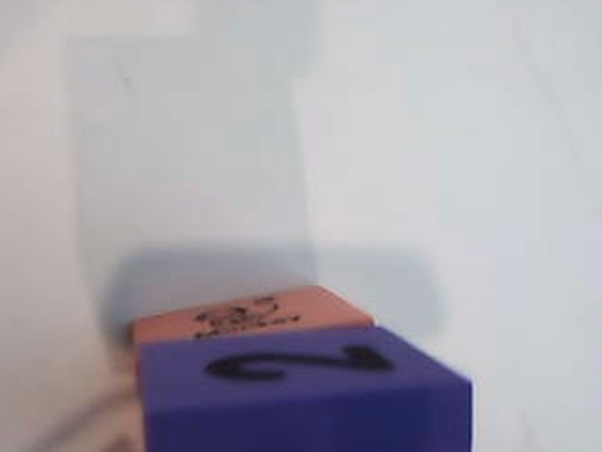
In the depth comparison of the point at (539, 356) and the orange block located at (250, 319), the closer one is the orange block located at (250, 319).
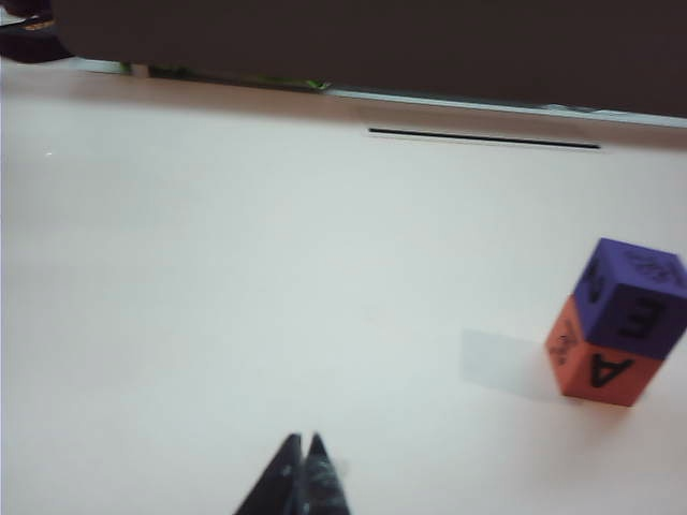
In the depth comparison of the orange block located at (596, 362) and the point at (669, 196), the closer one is the orange block located at (596, 362).
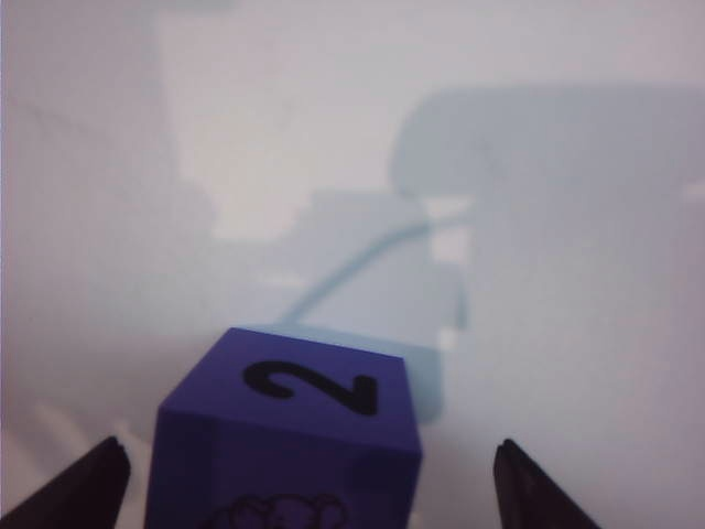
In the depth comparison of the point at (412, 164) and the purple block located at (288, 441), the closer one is the purple block located at (288, 441).
